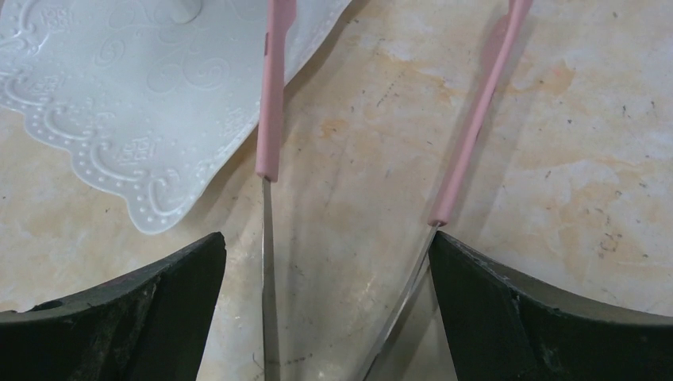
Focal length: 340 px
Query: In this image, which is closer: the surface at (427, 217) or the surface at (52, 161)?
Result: the surface at (427, 217)
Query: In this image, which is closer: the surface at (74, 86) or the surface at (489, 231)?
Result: the surface at (489, 231)
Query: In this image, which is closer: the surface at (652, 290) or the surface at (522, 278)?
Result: the surface at (522, 278)
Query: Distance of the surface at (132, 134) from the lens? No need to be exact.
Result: around 20 centimetres
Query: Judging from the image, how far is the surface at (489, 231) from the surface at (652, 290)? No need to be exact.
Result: around 6 centimetres
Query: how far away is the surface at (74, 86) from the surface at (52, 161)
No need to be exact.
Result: around 5 centimetres
